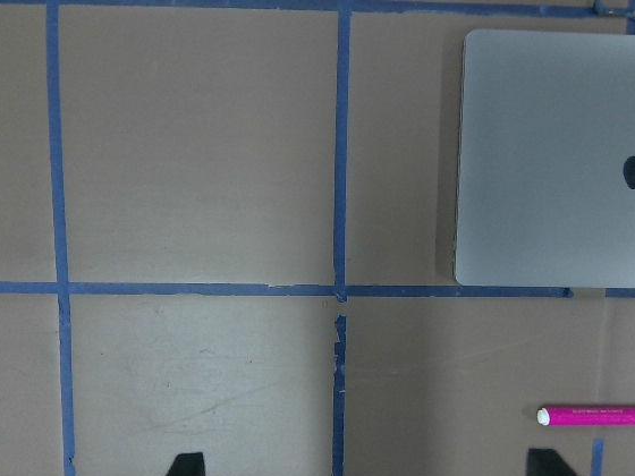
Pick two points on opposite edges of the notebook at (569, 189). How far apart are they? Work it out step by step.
Actual size ~ 21.3 cm
Edges: (567, 287), (574, 33)
Size in the image = sqrt((574 - 567)**2 + (287 - 33)**2) = 254 px
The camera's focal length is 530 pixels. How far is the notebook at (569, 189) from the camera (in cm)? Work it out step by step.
Depth = focal length * actual size / size in the image = 530 * 21.3 / 254 = 44.4 cm
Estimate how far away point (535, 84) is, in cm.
43.8
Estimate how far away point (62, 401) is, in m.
0.458
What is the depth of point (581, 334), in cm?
47.1
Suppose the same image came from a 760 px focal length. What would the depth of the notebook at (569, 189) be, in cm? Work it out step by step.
Depth = focal length * actual size / size in the image = 760 * 21.3 / 254 = 63.7 cm
